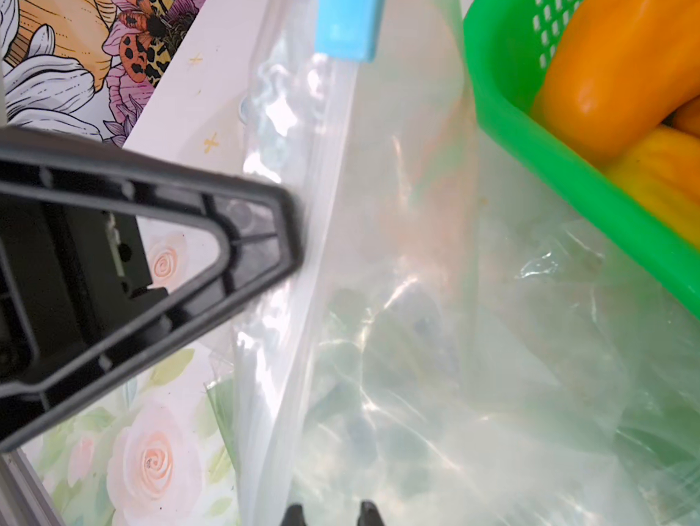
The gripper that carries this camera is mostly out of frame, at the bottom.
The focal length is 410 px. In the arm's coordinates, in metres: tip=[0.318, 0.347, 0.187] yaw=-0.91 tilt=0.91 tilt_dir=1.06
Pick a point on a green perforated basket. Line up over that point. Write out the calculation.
Green perforated basket: pixel (520, 12)
Going straight down, the gripper lands at: (462, 478)
Offset right in the image ≈ 0.067 m
Offset up in the image ≈ 0.221 m
Image right, in the arm's axes = (cos(yaw), sin(yaw)) = (cos(-0.91), sin(-0.91)) = (0.614, -0.790)
Image up, in the arm's axes = (-sin(yaw), cos(yaw)) = (0.790, 0.614)
Move = offset right · image right + offset up · image up = 0.067 · (0.614, -0.790) + 0.221 · (0.790, 0.614) = (0.216, 0.083) m
New position = tip + move = (0.318, 0.347) + (0.216, 0.083) = (0.534, 0.430) m
Length of the move = √(0.216² + 0.083²) = 0.231 m
Lined up to begin with (within 0.02 m)? 0.231 ≥ 0.02, so no
